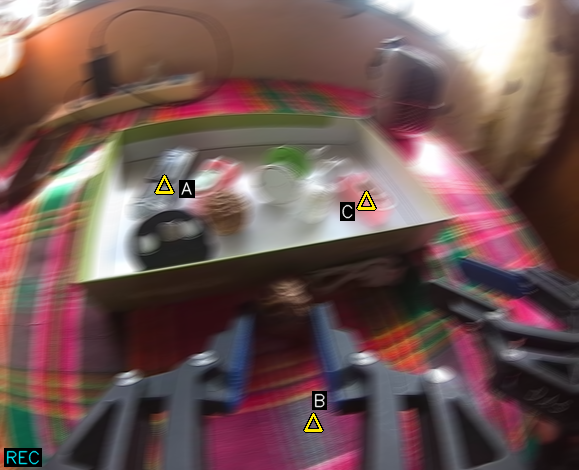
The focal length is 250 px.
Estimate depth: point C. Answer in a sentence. Its depth is about 18.2 cm.
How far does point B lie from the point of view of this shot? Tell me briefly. 9.5 cm or so.
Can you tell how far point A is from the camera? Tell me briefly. Estimated at 14.8 cm.
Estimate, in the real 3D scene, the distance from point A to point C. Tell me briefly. Around 14.3 cm, point to point.
